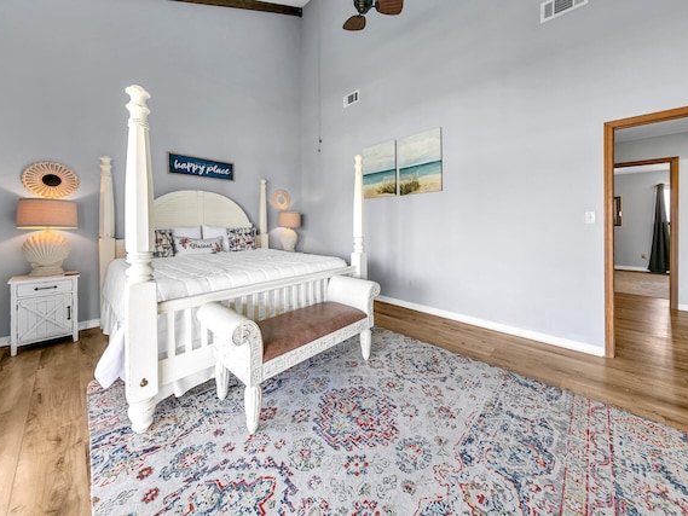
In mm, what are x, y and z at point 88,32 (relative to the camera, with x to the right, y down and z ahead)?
(-2669, -2372, 3126)

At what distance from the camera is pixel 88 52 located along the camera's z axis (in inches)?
123

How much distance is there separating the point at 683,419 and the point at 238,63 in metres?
5.75

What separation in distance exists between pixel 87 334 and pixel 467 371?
3600 millimetres

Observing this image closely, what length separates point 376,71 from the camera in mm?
3903

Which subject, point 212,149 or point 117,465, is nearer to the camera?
point 117,465

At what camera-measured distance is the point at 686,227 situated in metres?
3.41

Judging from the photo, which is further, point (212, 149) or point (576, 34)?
point (212, 149)

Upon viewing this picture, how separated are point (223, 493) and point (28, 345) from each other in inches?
109

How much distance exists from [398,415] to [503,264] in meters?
1.97

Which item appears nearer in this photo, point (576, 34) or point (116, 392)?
point (116, 392)

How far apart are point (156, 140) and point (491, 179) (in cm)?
393

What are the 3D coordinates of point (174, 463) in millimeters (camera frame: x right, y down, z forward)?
(-775, 945, 1357)

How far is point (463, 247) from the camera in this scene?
10.4 feet

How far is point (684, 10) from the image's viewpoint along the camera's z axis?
1.93 m

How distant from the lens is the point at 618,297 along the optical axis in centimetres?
404

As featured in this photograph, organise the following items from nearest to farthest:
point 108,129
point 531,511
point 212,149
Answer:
1. point 531,511
2. point 108,129
3. point 212,149

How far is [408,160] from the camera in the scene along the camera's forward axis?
142 inches

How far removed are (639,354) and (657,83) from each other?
2058 millimetres

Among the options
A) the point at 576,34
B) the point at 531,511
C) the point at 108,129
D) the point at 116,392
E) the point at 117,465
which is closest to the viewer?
the point at 531,511

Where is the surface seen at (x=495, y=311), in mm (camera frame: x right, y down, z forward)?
(1570, 551, 2957)

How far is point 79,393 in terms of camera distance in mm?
1956

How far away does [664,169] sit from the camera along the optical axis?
6.25 m
